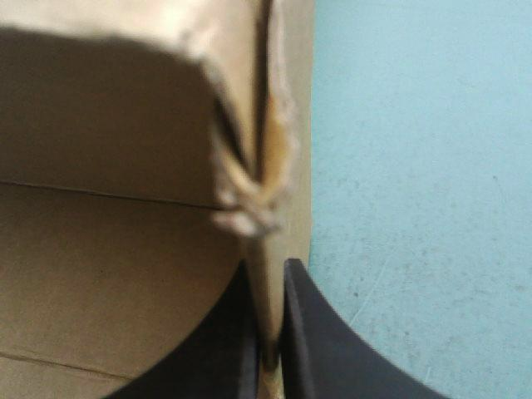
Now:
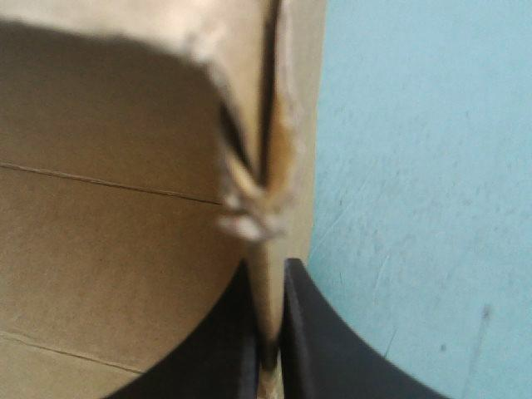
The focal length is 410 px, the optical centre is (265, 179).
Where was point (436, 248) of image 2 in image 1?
[494, 354]
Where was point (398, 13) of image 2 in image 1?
[396, 91]
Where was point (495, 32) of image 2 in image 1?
[506, 102]
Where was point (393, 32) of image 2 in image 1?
[394, 107]
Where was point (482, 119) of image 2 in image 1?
[514, 189]
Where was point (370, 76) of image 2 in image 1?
[374, 149]
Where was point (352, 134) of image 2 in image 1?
[361, 210]
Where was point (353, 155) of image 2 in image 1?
[365, 234]
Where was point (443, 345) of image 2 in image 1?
out of view
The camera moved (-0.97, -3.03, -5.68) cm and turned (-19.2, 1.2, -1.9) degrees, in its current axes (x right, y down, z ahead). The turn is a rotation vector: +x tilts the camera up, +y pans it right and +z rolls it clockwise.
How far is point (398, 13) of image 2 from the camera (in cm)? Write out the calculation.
In image 1: (396, 91)
Lens distortion: small
Corrected for the turn = (396, 91) rotated by (19.2, -1.2, 1.9) degrees = (410, -64)
Disparity in y = -64 - 13 = -77 px
Pixels from centre = -64 - 179 = -243 px
Depth = (focal length · move down - pixels from centre · move ahead) / disparity = (410 · (-3.03) - (-243) · (-5.68)) / (-77) = (-1242.3 - 1380.24) / (-77) = -2622.54 / (-77) = 34.1 cm
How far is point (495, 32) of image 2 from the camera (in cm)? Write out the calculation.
In image 1: (506, 102)
Lens distortion: small
Corrected for the turn = (506, 102) rotated by (19.2, -1.2, 1.9) degrees = (529, -44)
Disparity in y = -44 - 32 = -76 px
Pixels from centre = -44 - 179 = -223 px
Depth = (focal length · move down - pixels from centre · move ahead) / disparity = (410 · (-3.03) - (-223) · (-5.68)) / (-76) = (-1242.3 - 1266.64) / (-76) = -2508.94 / (-76) = 33.0 cm
